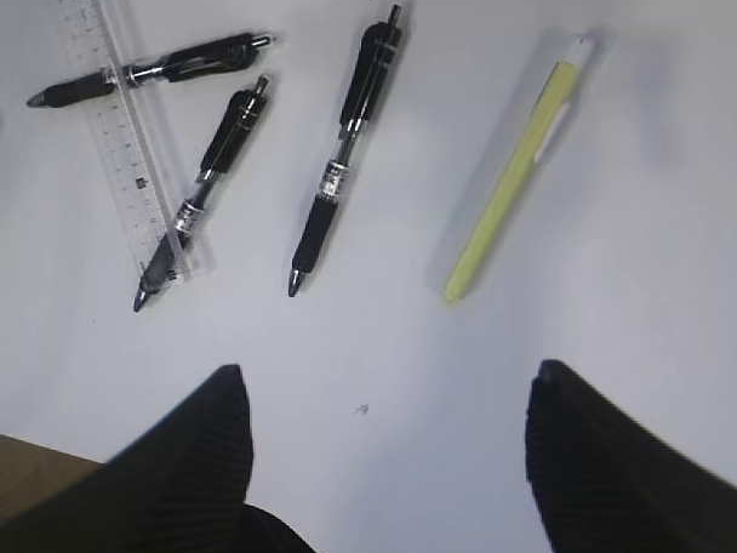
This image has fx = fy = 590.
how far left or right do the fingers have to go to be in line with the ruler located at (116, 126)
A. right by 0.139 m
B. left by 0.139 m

B.

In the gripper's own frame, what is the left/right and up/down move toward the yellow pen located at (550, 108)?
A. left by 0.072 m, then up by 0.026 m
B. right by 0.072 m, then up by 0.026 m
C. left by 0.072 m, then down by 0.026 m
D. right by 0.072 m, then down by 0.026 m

B.

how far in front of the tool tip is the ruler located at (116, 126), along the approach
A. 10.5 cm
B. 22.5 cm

B.

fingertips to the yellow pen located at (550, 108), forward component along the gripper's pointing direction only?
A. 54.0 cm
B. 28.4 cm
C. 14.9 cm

C.

